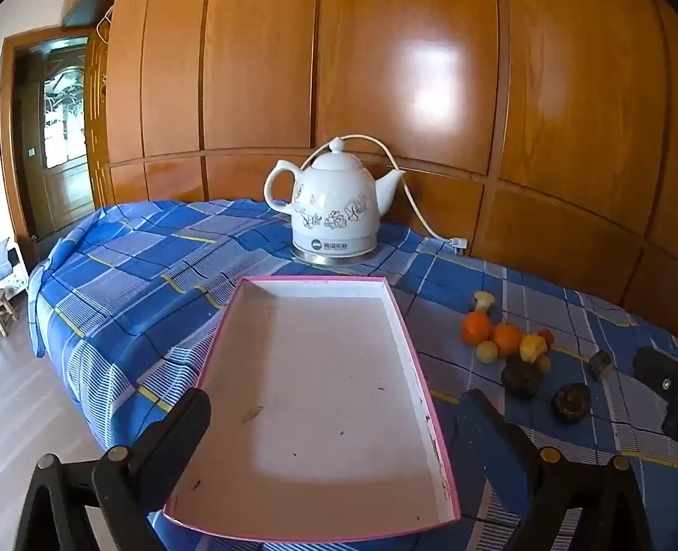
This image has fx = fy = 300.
From the camera, how far is the spot at pixel [344, 538], in centimeters? Round it. Reply in plain English.
Answer:
It's 13 cm away.
From the camera, how far is the spot at pixel [504, 221], in centimeters? Round it. Reply in plain English.
Answer:
It's 51 cm away.
From the camera, how far is the spot at pixel [226, 441], in centimeters? Round it. Reply in plain English.
Answer:
It's 19 cm away.
From the camera, how far is the spot at pixel [560, 143], in centimeters? Round it. Reply in plain English.
Answer:
It's 39 cm away.
From the camera, how far is the spot at pixel [543, 250], in centimeters? Round it. Reply in plain English.
Answer:
It's 49 cm away.
From the camera, how far is the spot at pixel [150, 278], in centimeters? Round it. Reply in plain English.
Answer:
It's 43 cm away.
distance from the spot at pixel [150, 278] to the spot at pixel [228, 520], in centimeters? Round it. Reply in plain English.
Answer:
~41 cm
